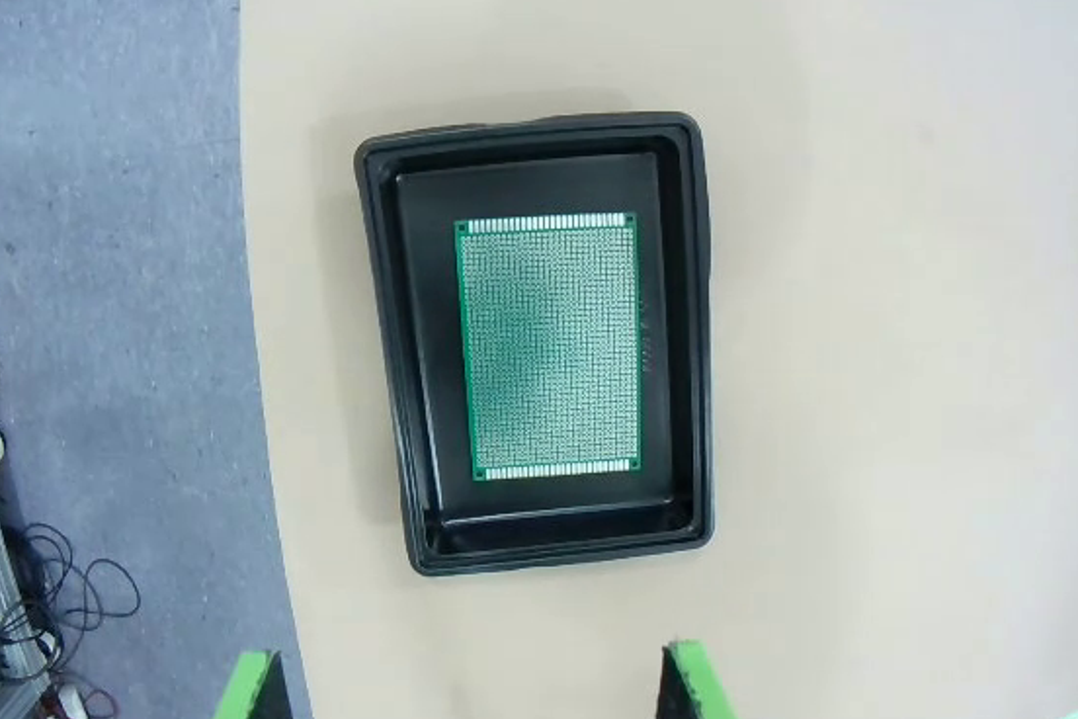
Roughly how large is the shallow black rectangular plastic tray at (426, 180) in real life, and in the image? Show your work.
True size ≈ 18.9 cm
Opposite edges: (525, 124), (567, 562)
Size in pixels = √((567 − 525)² + (562 − 124)²) = 440 px
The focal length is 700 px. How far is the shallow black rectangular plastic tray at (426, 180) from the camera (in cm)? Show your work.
Depth = focal length × true size / size in pixels = 700 × 18.9 / 440 = 30.1 cm
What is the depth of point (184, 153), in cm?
108.9
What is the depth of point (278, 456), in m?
0.333
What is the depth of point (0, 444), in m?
1.240
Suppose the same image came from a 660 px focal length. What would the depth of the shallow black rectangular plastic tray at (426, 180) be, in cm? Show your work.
Depth = focal length × true size / size in pixels = 660 × 18.9 / 440 = 28.3 cm
